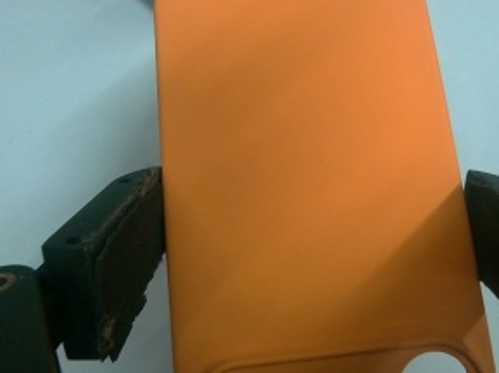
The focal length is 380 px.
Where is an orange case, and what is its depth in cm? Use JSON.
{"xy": [323, 280], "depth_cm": 8.0}
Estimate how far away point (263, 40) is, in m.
0.091
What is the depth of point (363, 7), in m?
0.091
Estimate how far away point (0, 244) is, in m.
0.144
